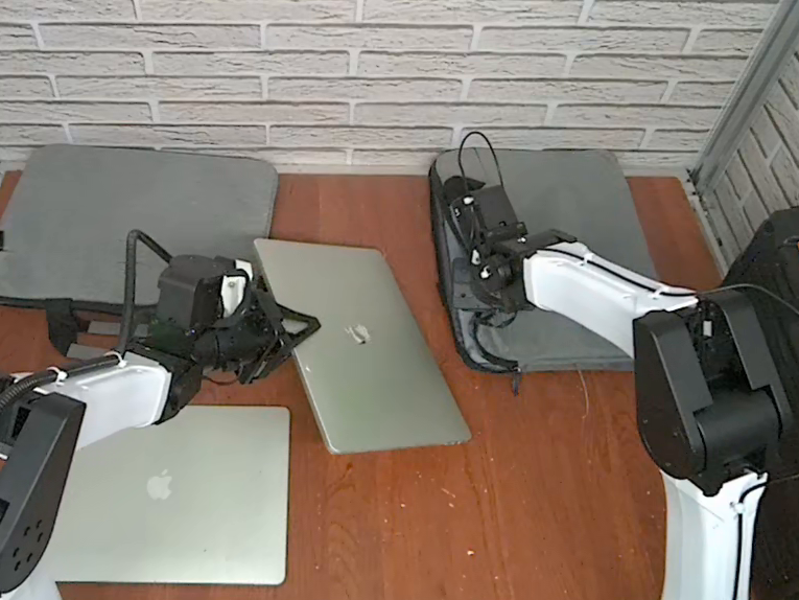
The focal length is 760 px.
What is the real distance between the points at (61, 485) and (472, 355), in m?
0.623
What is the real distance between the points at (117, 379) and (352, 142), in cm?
70.0
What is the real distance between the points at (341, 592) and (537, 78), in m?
0.773
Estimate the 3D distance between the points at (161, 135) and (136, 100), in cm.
7.6
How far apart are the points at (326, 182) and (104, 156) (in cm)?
36.1
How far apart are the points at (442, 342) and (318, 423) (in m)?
0.275
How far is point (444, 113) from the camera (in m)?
1.191
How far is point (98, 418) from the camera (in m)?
0.583
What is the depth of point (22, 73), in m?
1.131
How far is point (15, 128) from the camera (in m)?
1.213
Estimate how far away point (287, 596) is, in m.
0.830
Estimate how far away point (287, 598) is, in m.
0.829
